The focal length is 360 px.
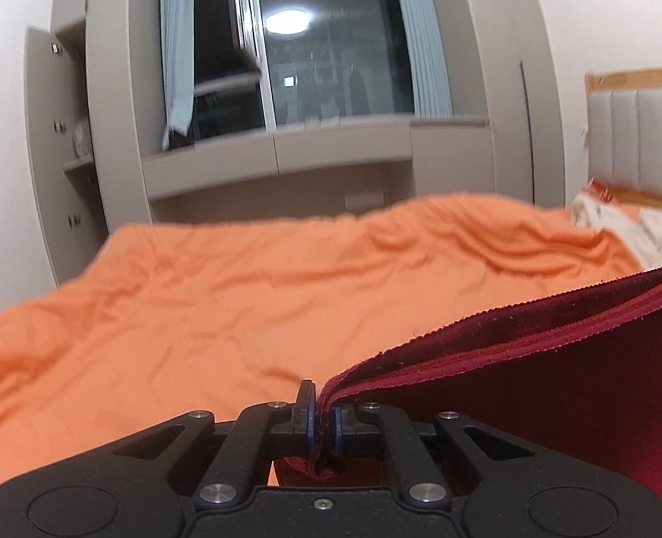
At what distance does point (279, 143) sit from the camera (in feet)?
5.52

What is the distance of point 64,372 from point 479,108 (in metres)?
2.19

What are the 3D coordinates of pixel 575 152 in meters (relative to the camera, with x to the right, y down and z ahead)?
(1.482, -0.752, 1.724)

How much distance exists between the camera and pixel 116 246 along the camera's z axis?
1.02 m

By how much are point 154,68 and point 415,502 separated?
2392mm

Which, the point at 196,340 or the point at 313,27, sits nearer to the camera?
the point at 196,340

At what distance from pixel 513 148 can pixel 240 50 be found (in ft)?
5.24

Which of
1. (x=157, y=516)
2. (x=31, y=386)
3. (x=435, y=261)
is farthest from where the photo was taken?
(x=435, y=261)

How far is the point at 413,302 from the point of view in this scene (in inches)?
26.91

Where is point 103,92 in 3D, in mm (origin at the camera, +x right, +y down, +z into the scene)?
(-1209, -989, 1472)

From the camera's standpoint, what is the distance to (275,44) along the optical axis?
228.7 centimetres

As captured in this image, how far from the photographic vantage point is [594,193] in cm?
121.3

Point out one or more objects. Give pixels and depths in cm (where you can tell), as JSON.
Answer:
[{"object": "dark red garment", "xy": [559, 381]}, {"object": "orange bed", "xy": [176, 300], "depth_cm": 83.9}]

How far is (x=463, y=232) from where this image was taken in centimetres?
87.7

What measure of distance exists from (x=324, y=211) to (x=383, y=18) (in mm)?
1775

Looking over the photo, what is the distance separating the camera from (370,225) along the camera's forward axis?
941 millimetres

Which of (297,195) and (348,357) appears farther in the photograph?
(297,195)

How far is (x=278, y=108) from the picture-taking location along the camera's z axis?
242.3 cm
